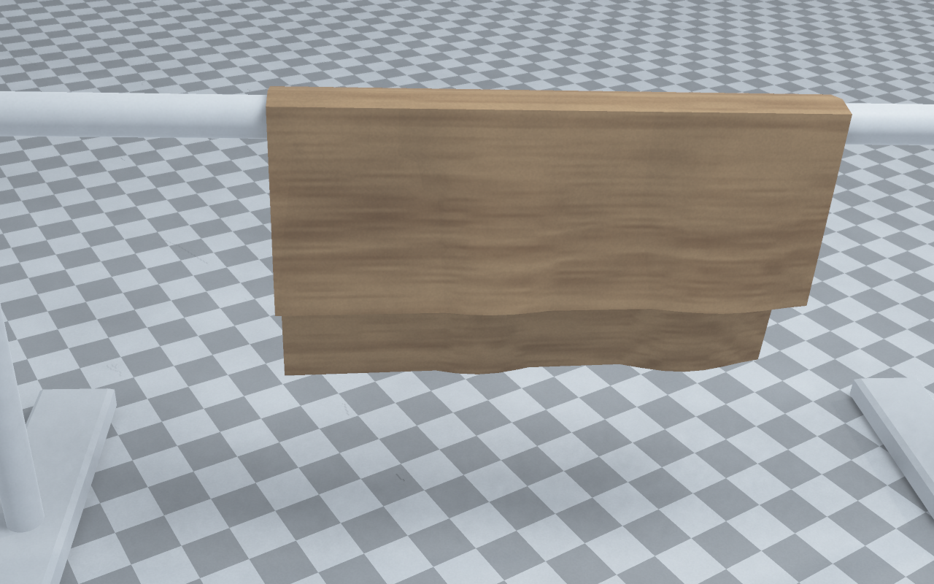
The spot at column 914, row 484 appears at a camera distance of 42.3 cm.
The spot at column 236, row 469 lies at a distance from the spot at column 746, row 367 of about 23.9 cm.
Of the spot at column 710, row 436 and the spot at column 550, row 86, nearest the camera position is the spot at column 710, row 436.
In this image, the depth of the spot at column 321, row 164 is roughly 30.3 cm.
